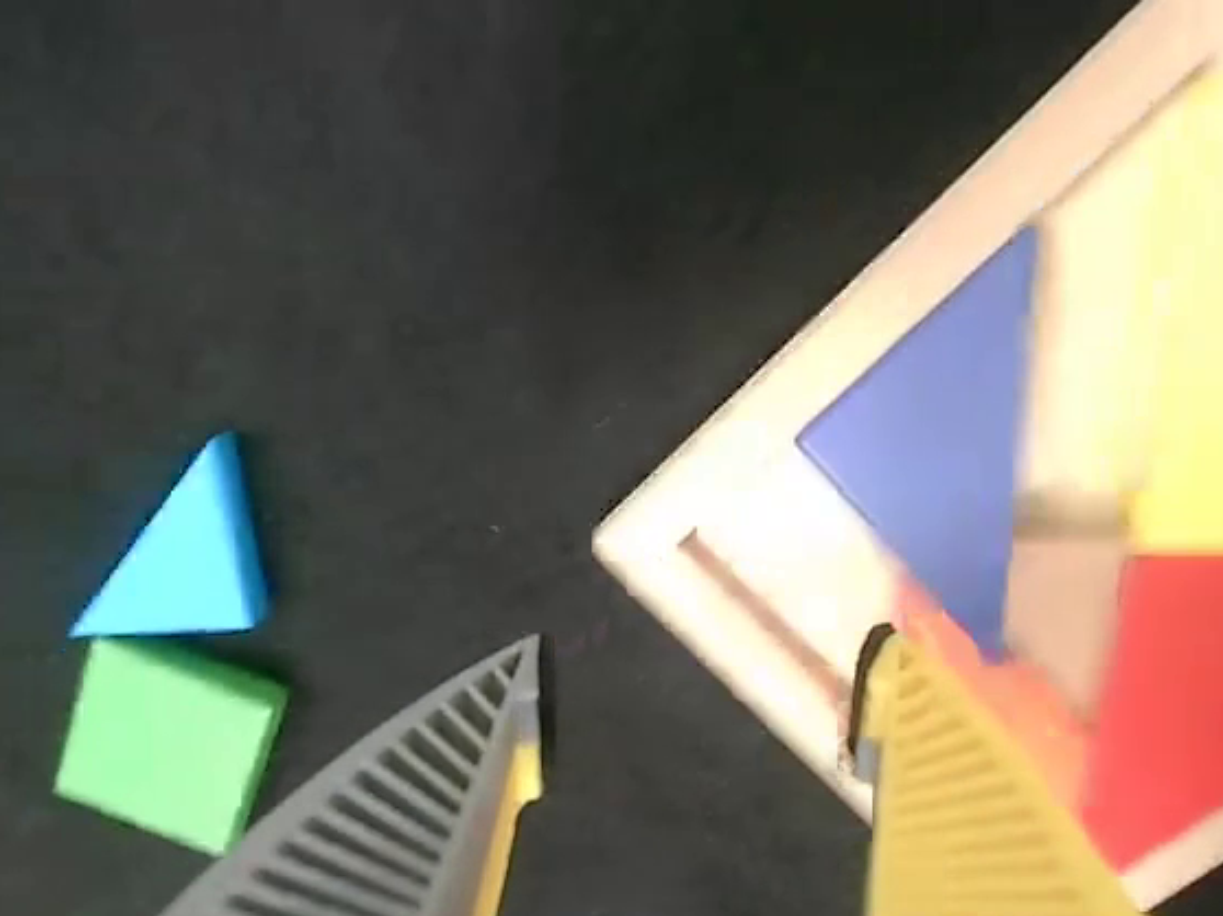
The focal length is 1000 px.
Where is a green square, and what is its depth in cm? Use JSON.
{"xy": [174, 743], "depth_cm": 18.2}
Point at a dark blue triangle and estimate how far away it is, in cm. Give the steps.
Position in the image: (945, 439)
Opposite edges: (811, 422), (1018, 442)
Size in the image = √((1018 - 811)² + (442 - 422)²) = 208 px
Actual size ≈ 3.2 cm
Distance = focal length × actual size / size in the image = 1000 × 3.2 / 208 = 15.4 cm
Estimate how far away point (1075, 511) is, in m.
0.156
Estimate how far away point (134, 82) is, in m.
0.152
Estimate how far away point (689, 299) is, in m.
0.156
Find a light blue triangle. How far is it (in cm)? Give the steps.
Position in the image: (178, 559)
Opposite edges: (142, 527), (265, 616)
Size in the image = √((265 - 142)² + (616 - 527)²) = 152 px
Actual size ≈ 2.5 cm
Distance = focal length × actual size / size in the image = 1000 × 2.5 / 152 = 16.4 cm
